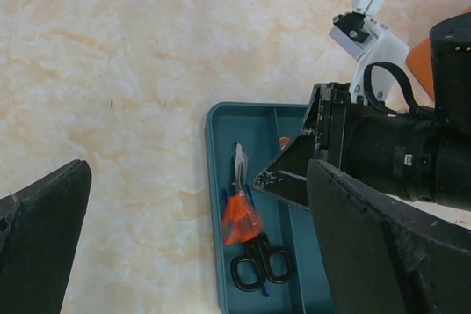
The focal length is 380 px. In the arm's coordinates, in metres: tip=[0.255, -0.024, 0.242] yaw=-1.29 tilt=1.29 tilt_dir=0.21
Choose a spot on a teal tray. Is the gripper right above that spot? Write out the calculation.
Teal tray: at (251, 125)
Where the gripper would land: (141, 237)
Gap right in the picture ≈ 0.115 m
Gap up in the picture ≈ 0.123 m
Picture right, in the arm's axes = (cos(yaw), sin(yaw)) = (cos(-1.29), sin(-1.29)) = (0.277, -0.961)
Picture up, in the arm's axes = (-sin(yaw), cos(yaw)) = (0.961, 0.277)
Move = gap right * picture right + gap up * picture up = 0.115 * (0.277, -0.961) + 0.123 * (0.961, 0.277) = (0.150, -0.076) m
Target = tip + move = (0.255, -0.024) + (0.150, -0.076) = (0.405, -0.100) m
Length of the move = sqrt(0.150^2 + (-0.076)^2) = 0.168 m
Lined up (within 0.02 m)? 0.168 >= 0.02, so no
